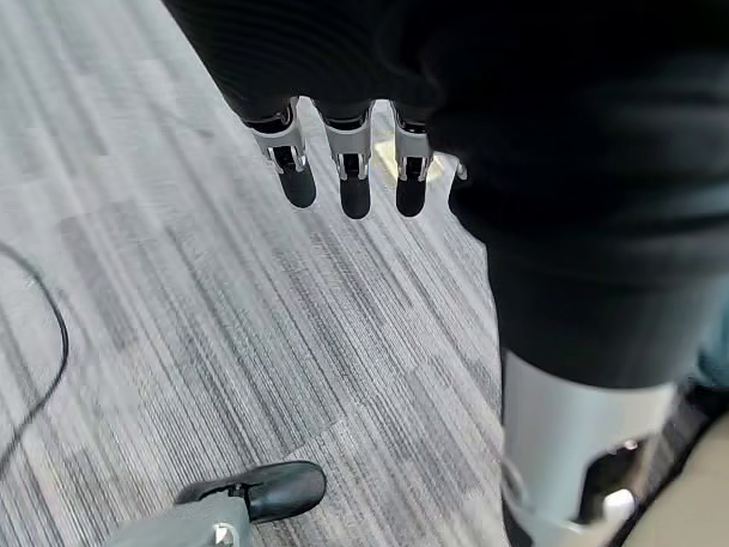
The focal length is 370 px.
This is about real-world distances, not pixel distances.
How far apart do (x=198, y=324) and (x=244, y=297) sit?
80 mm

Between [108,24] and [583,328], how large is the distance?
3.262 ft

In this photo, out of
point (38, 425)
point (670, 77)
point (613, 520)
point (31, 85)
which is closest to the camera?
point (670, 77)

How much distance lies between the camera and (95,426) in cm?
52.4

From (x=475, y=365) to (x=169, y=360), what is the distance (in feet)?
1.591

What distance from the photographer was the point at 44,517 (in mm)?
478

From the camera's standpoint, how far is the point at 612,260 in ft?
0.184

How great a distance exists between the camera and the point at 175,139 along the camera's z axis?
0.690 meters

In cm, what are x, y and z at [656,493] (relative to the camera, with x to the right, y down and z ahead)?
(49.9, 37.7, 60.8)

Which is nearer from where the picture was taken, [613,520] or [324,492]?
[613,520]

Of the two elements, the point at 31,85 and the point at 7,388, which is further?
the point at 31,85

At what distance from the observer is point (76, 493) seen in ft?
1.617

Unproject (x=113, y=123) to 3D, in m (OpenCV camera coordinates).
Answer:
(-0.438, -0.260, 0.684)

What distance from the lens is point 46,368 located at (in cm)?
54.1

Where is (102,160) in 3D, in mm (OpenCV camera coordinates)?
(-442, -189, 660)

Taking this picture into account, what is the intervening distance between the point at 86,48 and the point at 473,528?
3.502ft

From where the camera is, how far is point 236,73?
9.1 centimetres

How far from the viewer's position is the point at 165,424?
1.762 feet

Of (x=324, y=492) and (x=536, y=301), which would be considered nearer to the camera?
(x=536, y=301)

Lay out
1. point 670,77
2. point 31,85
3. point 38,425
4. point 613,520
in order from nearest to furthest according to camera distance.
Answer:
point 670,77 → point 613,520 → point 38,425 → point 31,85

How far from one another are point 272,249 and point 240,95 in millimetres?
563

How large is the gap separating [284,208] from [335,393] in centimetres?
33.0

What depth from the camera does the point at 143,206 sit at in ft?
2.108
